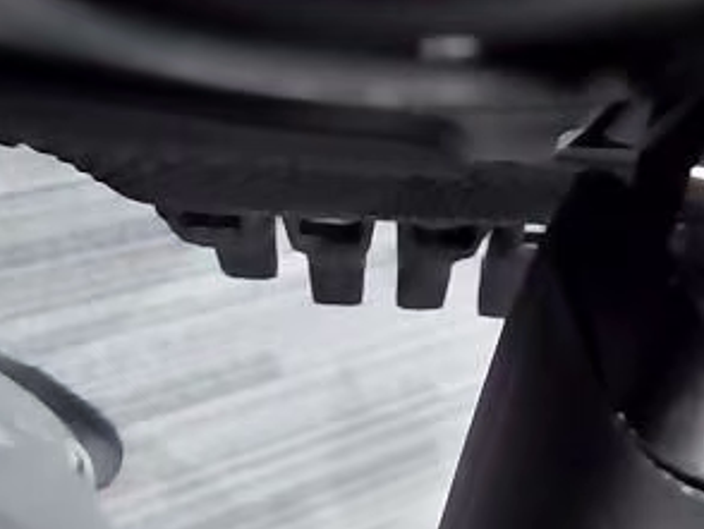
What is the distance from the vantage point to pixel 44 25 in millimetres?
53

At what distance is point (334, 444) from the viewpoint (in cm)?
62.6

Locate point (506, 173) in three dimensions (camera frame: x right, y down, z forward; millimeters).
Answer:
(16, -9, 78)

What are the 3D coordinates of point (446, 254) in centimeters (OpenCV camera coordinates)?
(1.7, -0.1, 13.0)

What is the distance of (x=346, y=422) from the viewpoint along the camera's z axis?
0.631 m

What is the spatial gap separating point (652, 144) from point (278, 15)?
0.027 m

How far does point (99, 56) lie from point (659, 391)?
0.043 metres

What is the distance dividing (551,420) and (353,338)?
0.591m

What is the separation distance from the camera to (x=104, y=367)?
0.574 metres

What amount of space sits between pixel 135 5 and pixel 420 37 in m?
0.018

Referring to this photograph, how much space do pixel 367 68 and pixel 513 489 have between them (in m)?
0.031

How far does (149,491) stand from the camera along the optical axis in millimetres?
576

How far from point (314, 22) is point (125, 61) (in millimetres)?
13

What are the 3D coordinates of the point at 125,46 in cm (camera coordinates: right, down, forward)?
(-1.4, -1.3, 5.3)

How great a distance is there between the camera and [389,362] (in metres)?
0.647

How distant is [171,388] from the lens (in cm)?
58.7

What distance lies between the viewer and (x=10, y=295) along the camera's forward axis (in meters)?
0.562

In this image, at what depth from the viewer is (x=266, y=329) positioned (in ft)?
2.014
